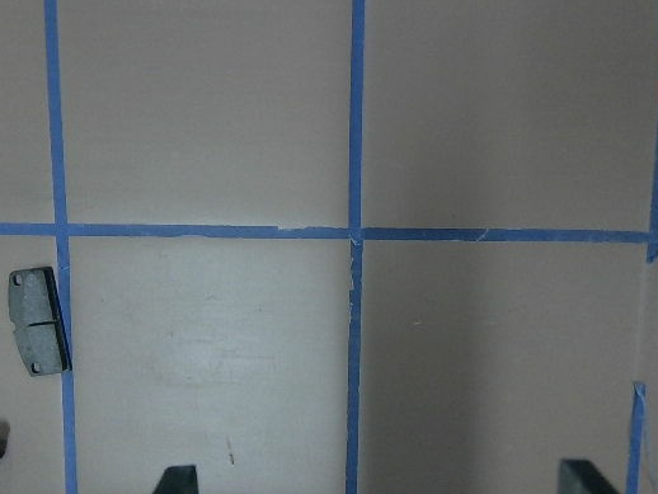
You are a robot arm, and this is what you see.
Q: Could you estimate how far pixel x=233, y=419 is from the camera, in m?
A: The camera is 0.498 m from pixel x=233, y=419.
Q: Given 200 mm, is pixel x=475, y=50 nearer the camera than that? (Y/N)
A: N
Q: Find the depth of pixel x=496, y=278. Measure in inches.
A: 19.1 in from the camera.
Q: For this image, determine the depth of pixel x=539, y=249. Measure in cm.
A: 48.2 cm from the camera.
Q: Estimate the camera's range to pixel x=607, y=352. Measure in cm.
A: I'd say 49.0 cm.
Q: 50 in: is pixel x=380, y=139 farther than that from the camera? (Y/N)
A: N
